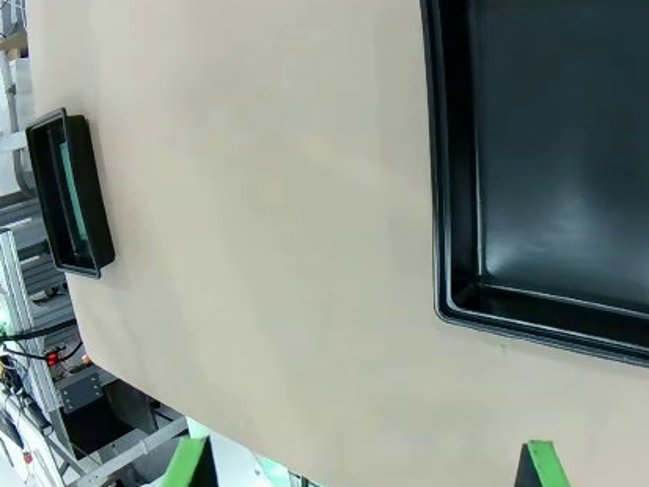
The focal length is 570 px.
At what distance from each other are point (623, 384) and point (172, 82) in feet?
1.32

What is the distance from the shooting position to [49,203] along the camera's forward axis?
64.3cm

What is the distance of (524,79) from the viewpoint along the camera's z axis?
0.864ft

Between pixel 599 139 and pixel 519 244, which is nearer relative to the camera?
pixel 599 139

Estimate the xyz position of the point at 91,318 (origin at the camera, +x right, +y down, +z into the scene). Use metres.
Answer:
(-0.313, 0.095, 0.708)

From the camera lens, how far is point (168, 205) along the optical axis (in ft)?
1.65

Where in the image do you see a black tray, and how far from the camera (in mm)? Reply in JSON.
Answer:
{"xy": [571, 140], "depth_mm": 256}

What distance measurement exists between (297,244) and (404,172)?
0.11m

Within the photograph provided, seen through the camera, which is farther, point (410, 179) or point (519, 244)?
point (410, 179)

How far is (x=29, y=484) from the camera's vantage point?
1989 mm

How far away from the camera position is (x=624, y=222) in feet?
0.81

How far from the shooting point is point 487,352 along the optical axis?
32.3 centimetres

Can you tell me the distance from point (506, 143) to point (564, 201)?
42 millimetres

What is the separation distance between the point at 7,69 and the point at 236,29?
6.297 ft

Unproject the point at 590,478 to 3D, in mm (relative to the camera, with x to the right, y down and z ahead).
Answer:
(161, 141, 294)

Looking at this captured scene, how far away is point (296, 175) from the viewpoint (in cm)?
38.8

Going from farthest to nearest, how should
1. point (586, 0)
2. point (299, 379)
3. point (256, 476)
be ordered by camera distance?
point (256, 476) > point (299, 379) > point (586, 0)

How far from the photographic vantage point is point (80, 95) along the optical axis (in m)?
0.57
